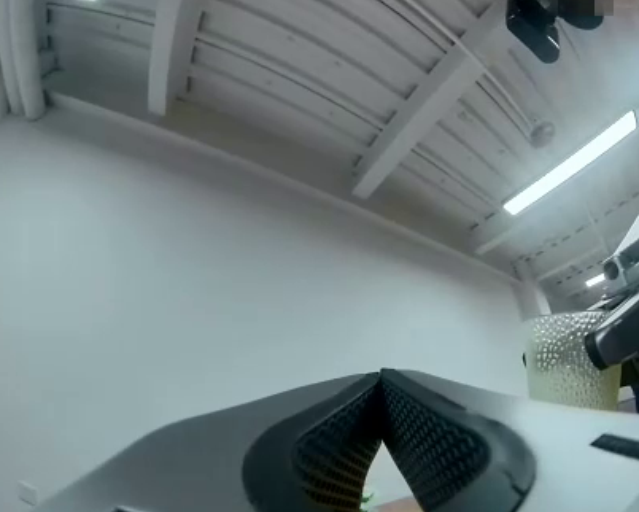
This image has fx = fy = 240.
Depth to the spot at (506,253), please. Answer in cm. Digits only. 233.7
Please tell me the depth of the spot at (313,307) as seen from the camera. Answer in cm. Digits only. 133.6
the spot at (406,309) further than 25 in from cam Yes.
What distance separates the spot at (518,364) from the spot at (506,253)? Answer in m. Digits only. 1.361
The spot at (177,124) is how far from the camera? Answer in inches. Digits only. 52.7
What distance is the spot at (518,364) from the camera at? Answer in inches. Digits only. 66.3
